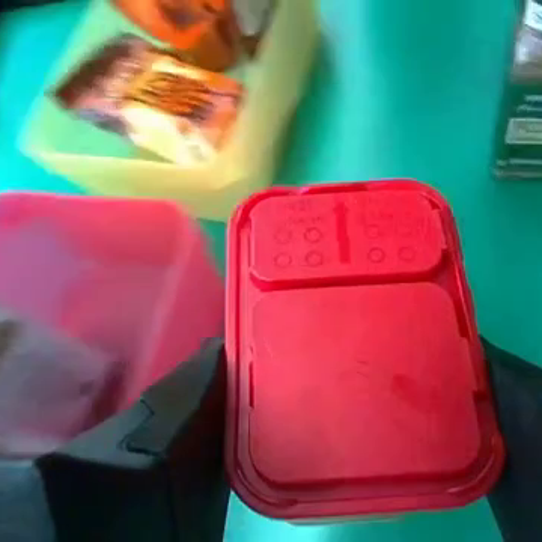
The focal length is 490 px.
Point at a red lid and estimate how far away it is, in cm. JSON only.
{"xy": [357, 339], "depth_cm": 8.6}
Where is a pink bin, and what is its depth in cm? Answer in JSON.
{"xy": [101, 294], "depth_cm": 29.1}
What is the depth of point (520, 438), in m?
0.078
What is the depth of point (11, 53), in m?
0.425
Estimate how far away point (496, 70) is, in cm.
29.9
